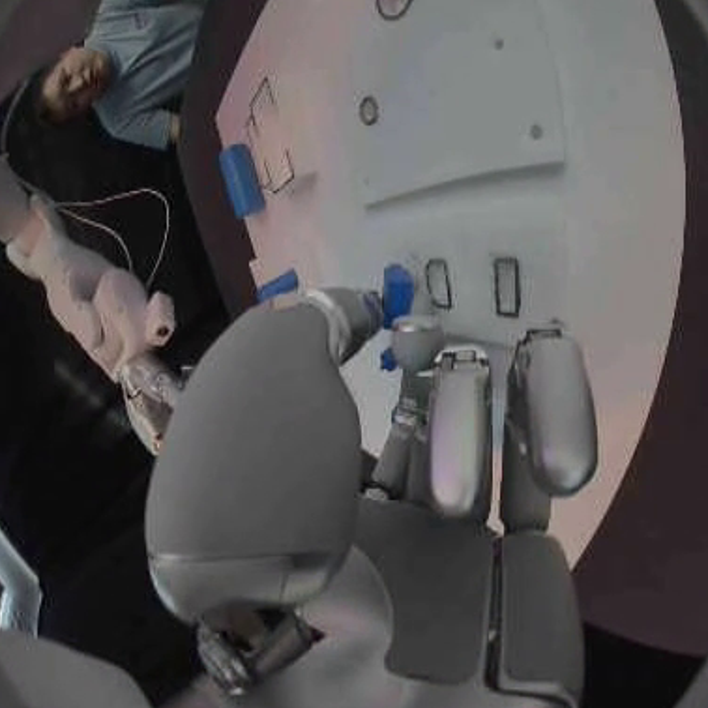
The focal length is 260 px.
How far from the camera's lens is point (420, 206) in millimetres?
123

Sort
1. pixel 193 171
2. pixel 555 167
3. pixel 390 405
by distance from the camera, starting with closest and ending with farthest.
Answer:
pixel 555 167, pixel 390 405, pixel 193 171

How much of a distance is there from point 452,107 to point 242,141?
0.23m

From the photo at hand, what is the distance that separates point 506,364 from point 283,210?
8.16 inches

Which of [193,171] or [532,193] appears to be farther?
[193,171]

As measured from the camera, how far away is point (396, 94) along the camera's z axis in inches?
3.84

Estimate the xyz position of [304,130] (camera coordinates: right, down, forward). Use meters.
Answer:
(-0.035, -0.124, 0.148)

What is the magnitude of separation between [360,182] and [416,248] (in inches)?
1.81

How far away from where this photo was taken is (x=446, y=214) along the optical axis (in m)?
0.11

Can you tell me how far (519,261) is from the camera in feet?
0.31

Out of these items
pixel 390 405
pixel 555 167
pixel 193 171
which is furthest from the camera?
pixel 193 171

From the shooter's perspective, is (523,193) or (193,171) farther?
(193,171)

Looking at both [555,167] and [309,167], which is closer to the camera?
[555,167]

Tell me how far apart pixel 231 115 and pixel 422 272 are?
260 millimetres

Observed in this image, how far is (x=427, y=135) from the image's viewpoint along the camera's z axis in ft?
0.32

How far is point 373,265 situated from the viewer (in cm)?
16.2

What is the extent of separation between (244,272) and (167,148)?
60.5 cm

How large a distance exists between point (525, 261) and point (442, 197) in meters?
0.05

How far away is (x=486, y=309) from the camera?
115 millimetres

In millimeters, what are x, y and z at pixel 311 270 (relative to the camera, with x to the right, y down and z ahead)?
(-37, -59, 217)

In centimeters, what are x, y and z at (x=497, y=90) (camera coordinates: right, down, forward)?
(5.5, -8.1, 6.8)

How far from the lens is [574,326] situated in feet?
0.29

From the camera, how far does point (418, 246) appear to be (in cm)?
13.1
